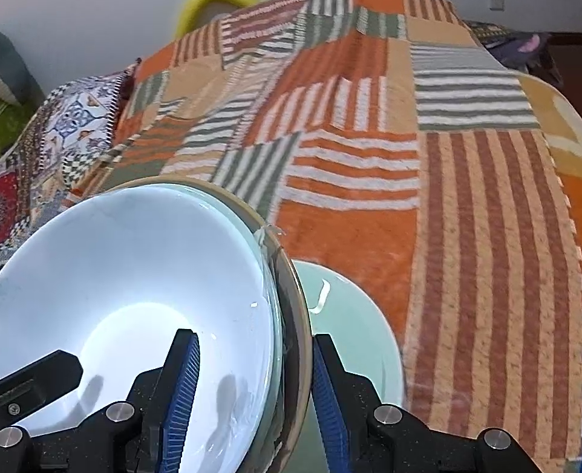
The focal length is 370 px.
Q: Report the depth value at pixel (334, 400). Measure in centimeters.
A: Approx. 8.4 cm.
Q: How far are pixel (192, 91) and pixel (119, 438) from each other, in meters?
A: Approx. 0.695 m.
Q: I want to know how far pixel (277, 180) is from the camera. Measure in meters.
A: Approx. 0.325 m.
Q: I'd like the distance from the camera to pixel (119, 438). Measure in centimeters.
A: Approx. 6.3 cm.
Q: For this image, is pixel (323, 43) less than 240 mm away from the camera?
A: No.
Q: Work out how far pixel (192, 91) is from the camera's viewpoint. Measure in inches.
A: Approx. 26.1 in.
